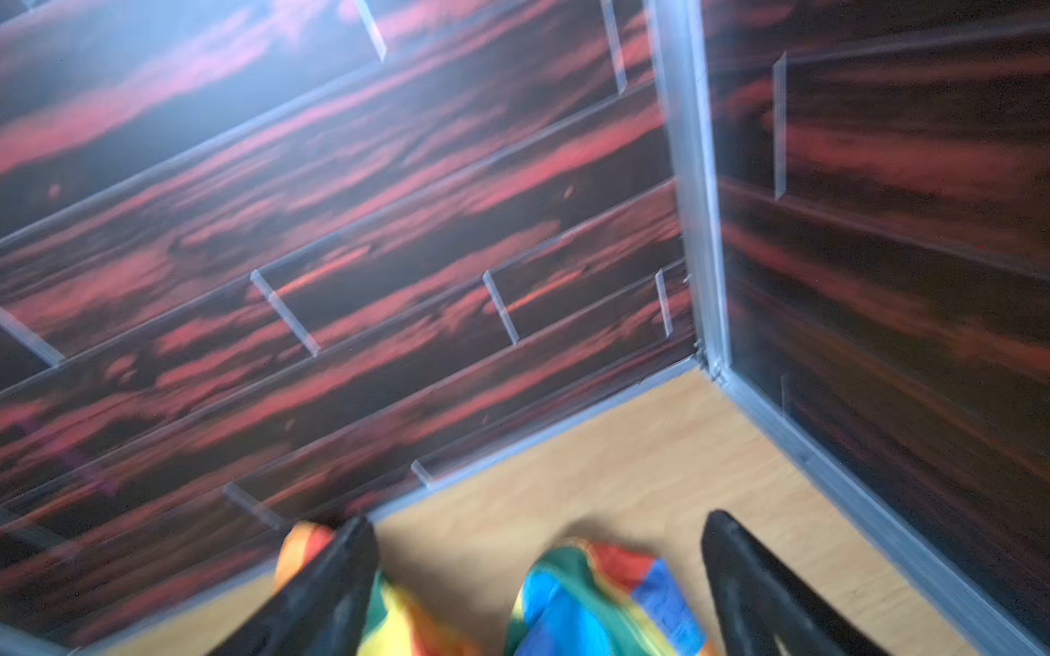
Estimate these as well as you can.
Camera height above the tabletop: 16.8 inches
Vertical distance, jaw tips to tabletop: 13.4 inches
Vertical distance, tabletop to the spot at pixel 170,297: 15.4 inches
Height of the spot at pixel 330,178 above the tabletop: 16.7 inches
